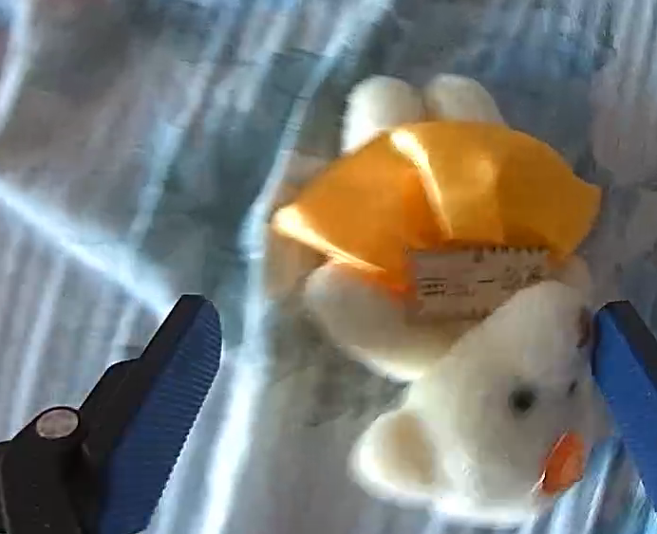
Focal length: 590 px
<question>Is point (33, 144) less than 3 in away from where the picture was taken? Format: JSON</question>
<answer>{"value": false}</answer>
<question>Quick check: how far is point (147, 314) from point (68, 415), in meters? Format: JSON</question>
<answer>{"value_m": 0.067}</answer>
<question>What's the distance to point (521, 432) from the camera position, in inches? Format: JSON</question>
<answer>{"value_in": 4.1}</answer>
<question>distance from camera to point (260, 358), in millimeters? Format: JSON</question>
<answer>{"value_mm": 145}</answer>
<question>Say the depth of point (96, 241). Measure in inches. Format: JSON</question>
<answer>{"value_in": 5.9}</answer>
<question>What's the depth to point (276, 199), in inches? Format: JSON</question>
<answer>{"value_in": 5.8}</answer>
